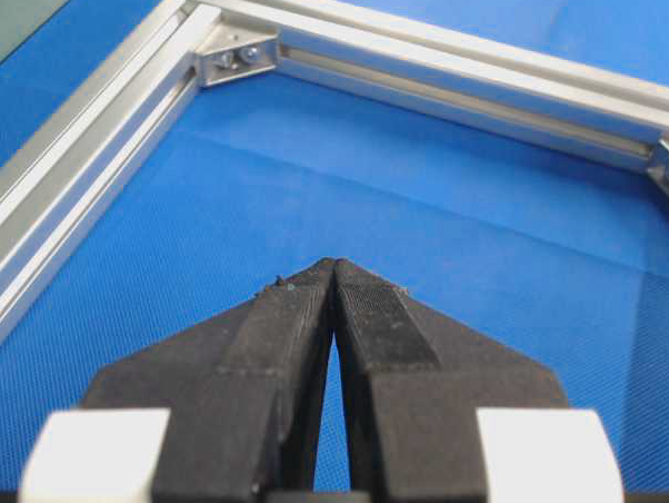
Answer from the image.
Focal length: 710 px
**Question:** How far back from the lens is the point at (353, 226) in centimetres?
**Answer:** 29.5 cm.

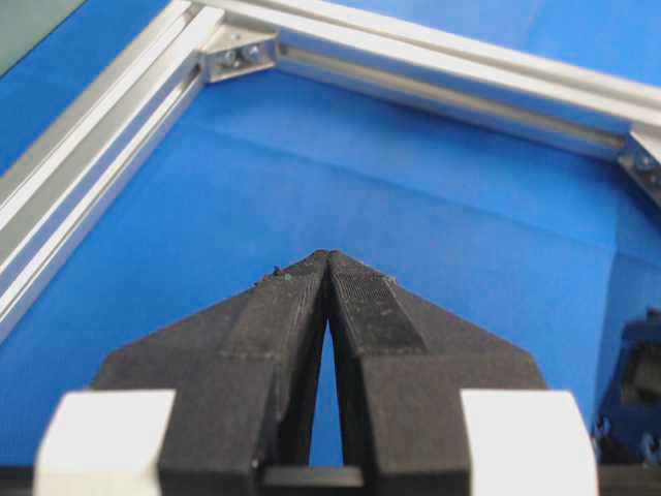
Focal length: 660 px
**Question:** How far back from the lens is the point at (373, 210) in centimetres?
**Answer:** 29.8 cm.

